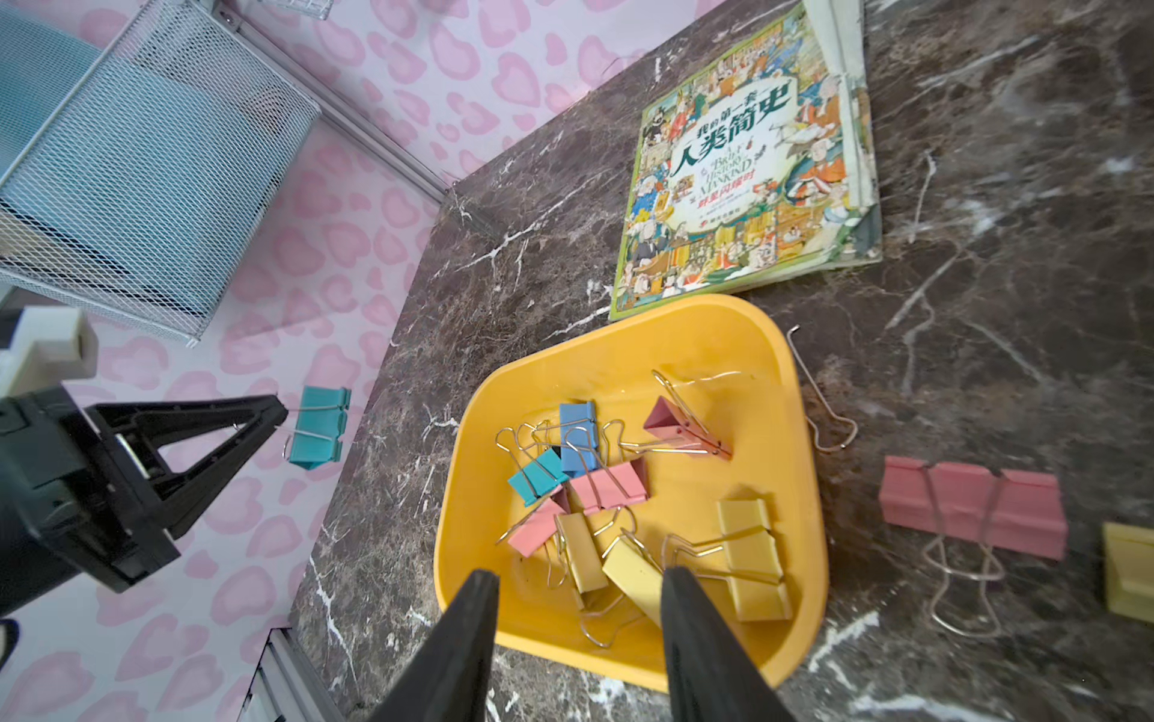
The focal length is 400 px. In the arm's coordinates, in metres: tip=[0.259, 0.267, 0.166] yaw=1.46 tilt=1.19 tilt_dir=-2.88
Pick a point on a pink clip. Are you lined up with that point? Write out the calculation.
Pink clip: pixel (972, 507)
Spot straight below the gripper: (783, 621)
Gap right in the image ≈ 0.079 m
Gap up in the image ≈ 0.032 m
Image right, in the arm's axes = (cos(yaw), sin(yaw)) = (cos(1.46), sin(1.46)) = (0.111, 0.994)
Image up, in the arm's axes = (-sin(yaw), cos(yaw)) = (-0.994, 0.111)
Move = gap right × image right + gap up × image up = 0.079 × (0.111, 0.994) + 0.032 × (-0.994, 0.111) = (-0.023, 0.082) m
Target = tip + move = (0.259, 0.267) + (-0.023, 0.082) = (0.236, 0.349) m
Length of the move = √((-0.023)² + 0.082²) = 0.085 m
Lined up (within 0.02 m)? 0.085 ≥ 0.02, so no
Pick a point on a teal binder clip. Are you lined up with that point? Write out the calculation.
Teal binder clip: pixel (318, 433)
Spot straight below the gripper: (783, 621)
Gap right in the image ≈ -0.206 m
Gap up in the image ≈ 0.093 m
Image right, in the arm's axes = (cos(yaw), sin(yaw)) = (cos(1.46), sin(1.46)) = (0.111, 0.994)
Image up, in the arm's axes = (-sin(yaw), cos(yaw)) = (-0.994, 0.111)
Move = gap right × image right + gap up × image up = -0.206 × (0.111, 0.994) + 0.093 × (-0.994, 0.111) = (-0.115, -0.194) m
Target = tip + move = (0.259, 0.267) + (-0.115, -0.194) = (0.144, 0.073) m
Length of the move = √((-0.115)² + (-0.194)²) = 0.226 m
Lined up (within 0.02 m)? 0.226 ≥ 0.02, so no
